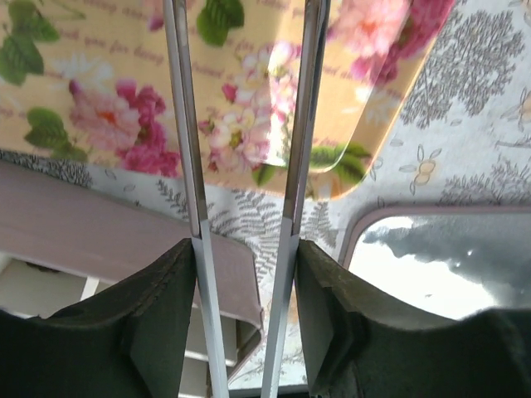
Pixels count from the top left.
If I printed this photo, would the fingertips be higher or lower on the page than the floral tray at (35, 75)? Lower
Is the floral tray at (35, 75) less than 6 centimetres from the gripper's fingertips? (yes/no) No
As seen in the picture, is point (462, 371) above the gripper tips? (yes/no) No
